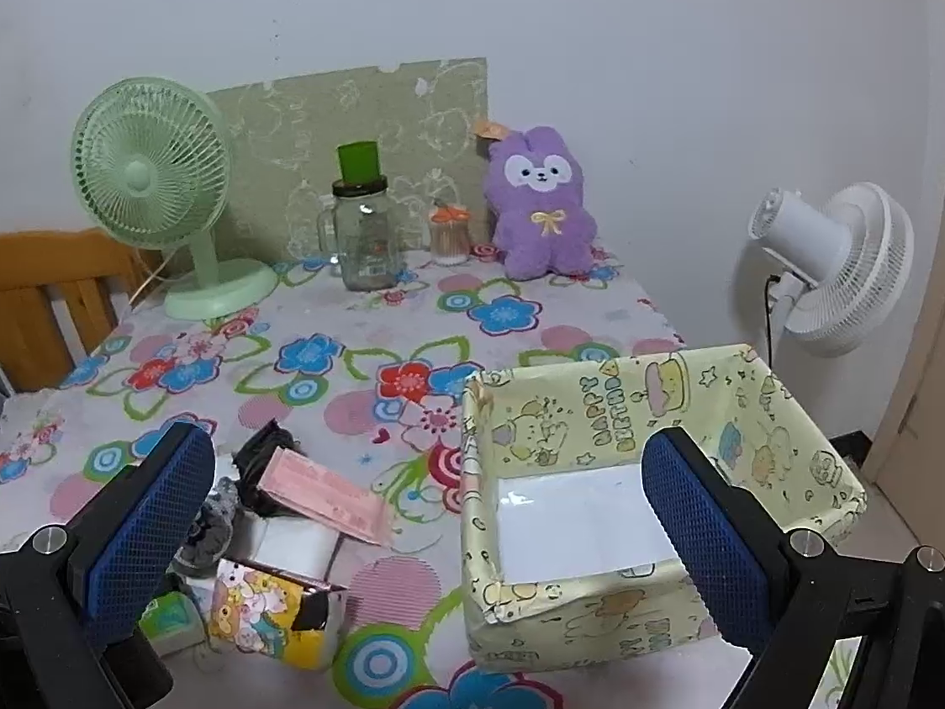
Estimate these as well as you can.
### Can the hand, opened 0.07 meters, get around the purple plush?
No

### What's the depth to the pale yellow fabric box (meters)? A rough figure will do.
0.31 meters

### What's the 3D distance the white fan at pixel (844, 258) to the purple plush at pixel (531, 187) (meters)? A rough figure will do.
0.50 meters

